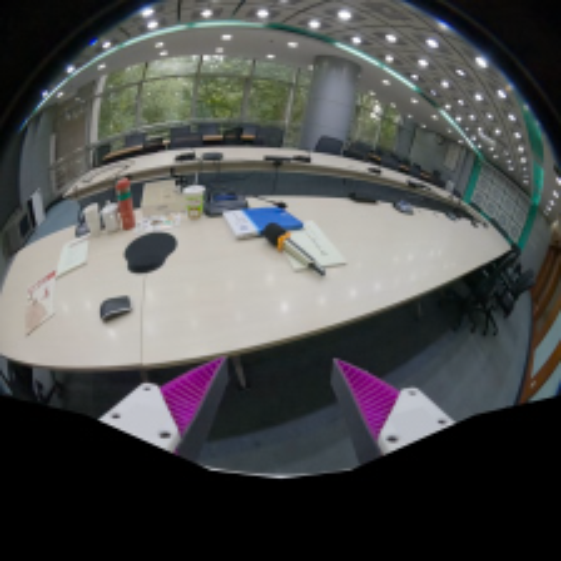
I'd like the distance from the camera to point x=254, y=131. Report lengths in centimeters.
Roughly 391.0 centimeters.
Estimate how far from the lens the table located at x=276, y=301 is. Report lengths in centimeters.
I'd say 59.7 centimeters.
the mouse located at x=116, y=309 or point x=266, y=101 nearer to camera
The mouse located at x=116, y=309 is nearer.
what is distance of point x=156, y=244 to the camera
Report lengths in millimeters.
It's about 700 millimeters away.
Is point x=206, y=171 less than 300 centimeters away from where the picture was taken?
yes
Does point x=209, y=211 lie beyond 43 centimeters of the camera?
yes
